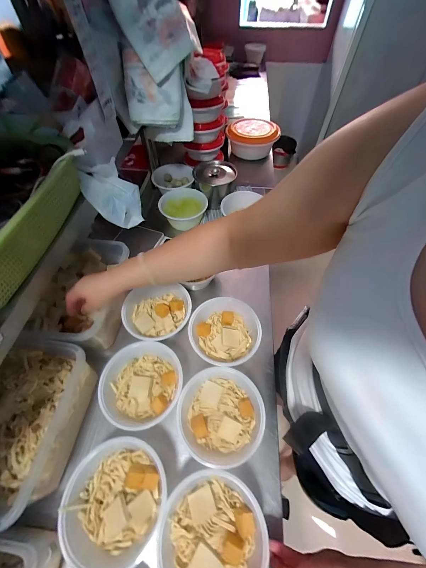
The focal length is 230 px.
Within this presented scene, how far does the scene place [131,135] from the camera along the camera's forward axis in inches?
26.69

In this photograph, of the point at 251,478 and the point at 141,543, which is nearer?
the point at 141,543

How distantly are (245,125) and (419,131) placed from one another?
1085 mm

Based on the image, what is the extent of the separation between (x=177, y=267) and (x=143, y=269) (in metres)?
0.062

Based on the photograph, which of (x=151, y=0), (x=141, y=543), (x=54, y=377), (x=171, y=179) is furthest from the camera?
(x=171, y=179)

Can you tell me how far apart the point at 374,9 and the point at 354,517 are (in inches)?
87.28

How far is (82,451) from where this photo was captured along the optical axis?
1.581ft

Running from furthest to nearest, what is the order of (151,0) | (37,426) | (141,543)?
(151,0)
(37,426)
(141,543)

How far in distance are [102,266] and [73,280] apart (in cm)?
8.8

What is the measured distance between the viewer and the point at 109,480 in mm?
408

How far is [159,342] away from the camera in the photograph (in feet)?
1.694

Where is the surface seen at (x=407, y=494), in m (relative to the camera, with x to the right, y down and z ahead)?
(0.138, 0.149, 0.163)

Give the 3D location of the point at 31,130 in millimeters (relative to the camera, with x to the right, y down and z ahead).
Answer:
(-356, -301, 453)

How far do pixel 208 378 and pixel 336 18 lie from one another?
8.585ft

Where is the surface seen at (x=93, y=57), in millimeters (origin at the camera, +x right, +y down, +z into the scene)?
(-236, -447, 454)

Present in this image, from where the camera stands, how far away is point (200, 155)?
90.4 centimetres

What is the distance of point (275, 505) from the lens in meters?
0.435

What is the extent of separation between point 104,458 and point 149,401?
11.7cm

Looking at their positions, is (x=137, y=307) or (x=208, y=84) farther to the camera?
(x=208, y=84)

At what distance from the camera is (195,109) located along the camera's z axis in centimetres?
76.0

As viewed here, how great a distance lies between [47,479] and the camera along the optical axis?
15.67 inches

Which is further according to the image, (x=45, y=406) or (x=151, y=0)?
(x=151, y=0)

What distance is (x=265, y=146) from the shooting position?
3.353 ft
